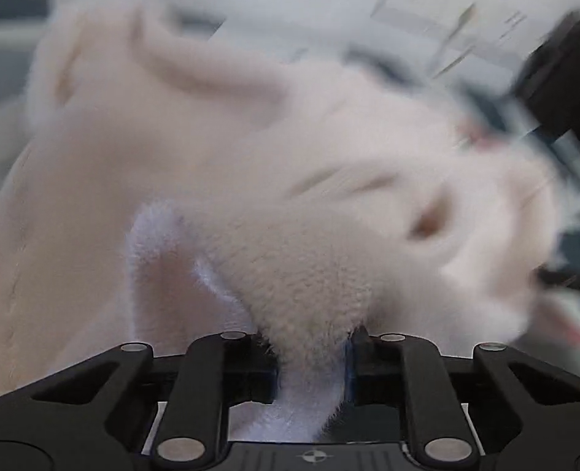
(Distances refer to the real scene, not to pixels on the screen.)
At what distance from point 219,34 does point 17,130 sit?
26.1cm

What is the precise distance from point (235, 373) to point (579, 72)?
2.277 feet

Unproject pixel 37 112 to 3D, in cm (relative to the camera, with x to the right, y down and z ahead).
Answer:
(-19.6, -9.1, 30.4)

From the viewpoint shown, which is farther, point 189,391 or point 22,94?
point 22,94

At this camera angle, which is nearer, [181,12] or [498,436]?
[498,436]

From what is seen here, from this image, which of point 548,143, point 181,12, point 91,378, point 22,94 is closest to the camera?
point 91,378

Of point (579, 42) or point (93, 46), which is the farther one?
point (579, 42)

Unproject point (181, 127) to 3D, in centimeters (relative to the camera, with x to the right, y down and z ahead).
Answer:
(-8.3, -8.0, 33.3)

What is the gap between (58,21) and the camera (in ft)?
1.11

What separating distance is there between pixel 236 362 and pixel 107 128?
0.716ft

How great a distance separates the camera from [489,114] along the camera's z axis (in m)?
0.59

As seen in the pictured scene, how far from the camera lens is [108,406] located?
0.07 metres

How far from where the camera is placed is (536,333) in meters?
0.35

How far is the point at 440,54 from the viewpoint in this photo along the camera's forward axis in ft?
1.94

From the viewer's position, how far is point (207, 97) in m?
0.35

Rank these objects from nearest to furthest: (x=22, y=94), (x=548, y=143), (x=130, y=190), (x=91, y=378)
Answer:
(x=91, y=378) → (x=130, y=190) → (x=22, y=94) → (x=548, y=143)

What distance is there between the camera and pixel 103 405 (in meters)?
0.07

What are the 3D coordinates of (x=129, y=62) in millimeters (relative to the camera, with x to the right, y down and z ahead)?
(-134, -141, 341)

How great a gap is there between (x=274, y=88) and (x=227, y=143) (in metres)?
0.06

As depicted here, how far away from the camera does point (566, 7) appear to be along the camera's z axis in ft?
1.80

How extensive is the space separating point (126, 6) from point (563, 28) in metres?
0.64

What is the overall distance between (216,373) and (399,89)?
513 mm

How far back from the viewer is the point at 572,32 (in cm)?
54.8
